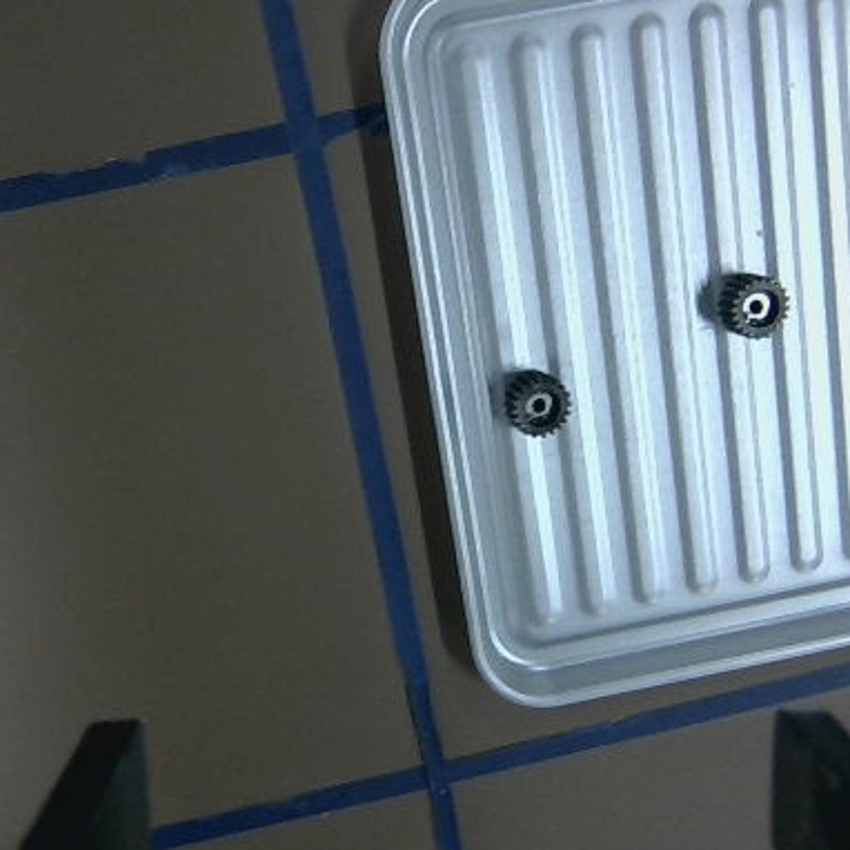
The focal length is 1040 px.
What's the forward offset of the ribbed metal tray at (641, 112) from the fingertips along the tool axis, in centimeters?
20
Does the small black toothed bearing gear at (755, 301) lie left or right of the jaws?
right
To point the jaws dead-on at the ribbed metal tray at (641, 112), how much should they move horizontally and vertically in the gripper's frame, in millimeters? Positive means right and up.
(76, 121)
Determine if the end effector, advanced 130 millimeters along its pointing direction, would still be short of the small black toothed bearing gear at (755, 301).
Yep.
